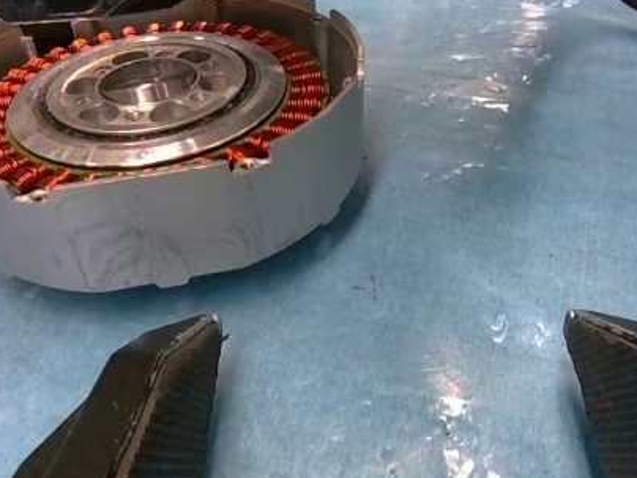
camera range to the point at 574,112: 19.0 centimeters
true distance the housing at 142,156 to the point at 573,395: 9.4 centimeters
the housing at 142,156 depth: 12.3 centimeters
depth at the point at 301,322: 12.9 centimeters
